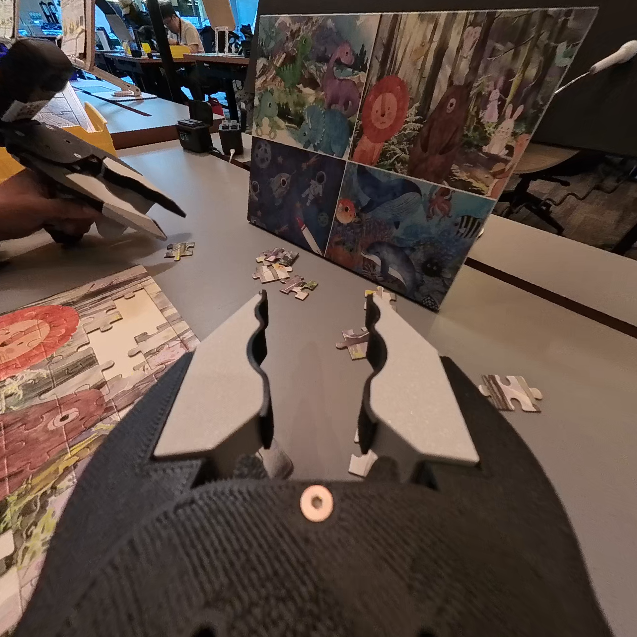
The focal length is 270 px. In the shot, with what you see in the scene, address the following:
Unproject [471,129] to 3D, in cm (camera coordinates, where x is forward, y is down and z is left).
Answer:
(21.5, -15.2, -12.3)

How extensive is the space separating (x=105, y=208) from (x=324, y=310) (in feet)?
0.861

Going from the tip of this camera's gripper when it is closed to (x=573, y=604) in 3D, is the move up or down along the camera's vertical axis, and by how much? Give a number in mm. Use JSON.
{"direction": "down", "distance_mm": 59}

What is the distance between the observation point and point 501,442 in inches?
2.55

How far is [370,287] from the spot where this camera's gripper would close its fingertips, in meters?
0.168

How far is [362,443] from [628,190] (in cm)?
377.5

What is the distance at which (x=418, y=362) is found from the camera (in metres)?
0.088

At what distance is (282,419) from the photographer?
199 millimetres

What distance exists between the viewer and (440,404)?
0.074 meters

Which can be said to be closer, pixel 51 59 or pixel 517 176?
pixel 51 59

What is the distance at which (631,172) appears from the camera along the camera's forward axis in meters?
2.581

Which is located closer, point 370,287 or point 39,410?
point 39,410

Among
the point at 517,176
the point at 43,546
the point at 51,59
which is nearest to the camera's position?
the point at 43,546

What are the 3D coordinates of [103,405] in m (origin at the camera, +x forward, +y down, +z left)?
(0.202, 0.066, 0.163)

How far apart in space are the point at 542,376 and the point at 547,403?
0.087 ft

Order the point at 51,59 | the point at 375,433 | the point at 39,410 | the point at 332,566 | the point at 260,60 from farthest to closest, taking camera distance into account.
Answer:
the point at 260,60, the point at 51,59, the point at 39,410, the point at 375,433, the point at 332,566

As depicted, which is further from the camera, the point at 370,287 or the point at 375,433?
the point at 370,287

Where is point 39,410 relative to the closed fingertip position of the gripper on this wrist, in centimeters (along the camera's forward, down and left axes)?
(4.6, 8.3, 20.7)

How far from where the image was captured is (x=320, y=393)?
0.214 metres

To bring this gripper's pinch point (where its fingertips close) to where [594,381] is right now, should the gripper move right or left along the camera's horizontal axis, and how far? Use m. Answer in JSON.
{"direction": "right", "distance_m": 0.235}

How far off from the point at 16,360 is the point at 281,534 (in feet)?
1.019

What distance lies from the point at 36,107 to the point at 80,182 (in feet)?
0.244

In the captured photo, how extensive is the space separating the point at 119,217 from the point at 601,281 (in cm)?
57.0

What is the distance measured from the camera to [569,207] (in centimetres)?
214.0

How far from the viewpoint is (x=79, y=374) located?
0.220 metres

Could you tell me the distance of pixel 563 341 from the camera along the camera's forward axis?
25.7 cm

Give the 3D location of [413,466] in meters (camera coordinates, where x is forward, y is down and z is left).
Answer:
(0.065, 0.036, -0.023)
